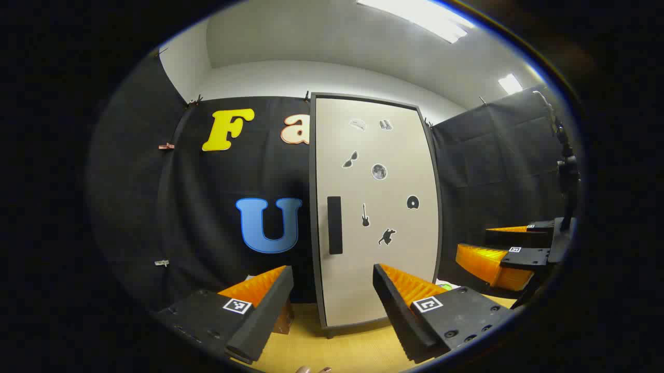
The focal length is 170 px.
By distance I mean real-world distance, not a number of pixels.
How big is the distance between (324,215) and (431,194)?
0.313m

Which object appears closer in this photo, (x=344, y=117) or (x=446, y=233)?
(x=344, y=117)

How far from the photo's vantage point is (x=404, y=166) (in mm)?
429

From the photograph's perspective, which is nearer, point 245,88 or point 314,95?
point 314,95

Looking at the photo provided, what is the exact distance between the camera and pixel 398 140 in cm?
44.7

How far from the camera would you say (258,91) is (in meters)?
0.951

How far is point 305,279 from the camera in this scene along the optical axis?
755mm

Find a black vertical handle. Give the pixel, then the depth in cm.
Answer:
(334, 225), 34.9 cm

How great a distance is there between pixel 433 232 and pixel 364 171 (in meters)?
0.286

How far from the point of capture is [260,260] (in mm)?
714

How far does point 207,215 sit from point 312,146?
685 millimetres

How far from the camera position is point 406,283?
9.7 cm

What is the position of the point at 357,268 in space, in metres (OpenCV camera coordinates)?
(0.067, 0.227, 0.366)

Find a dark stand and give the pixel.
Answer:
(565,170)

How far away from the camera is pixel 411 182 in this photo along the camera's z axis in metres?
0.420

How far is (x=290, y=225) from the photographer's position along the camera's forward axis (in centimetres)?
80.0

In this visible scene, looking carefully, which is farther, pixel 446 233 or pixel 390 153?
pixel 446 233

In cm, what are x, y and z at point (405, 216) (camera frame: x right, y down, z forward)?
(19.7, 8.4, 39.8)

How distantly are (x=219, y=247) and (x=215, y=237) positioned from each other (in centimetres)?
6.1

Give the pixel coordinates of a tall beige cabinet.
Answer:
[375, 206]
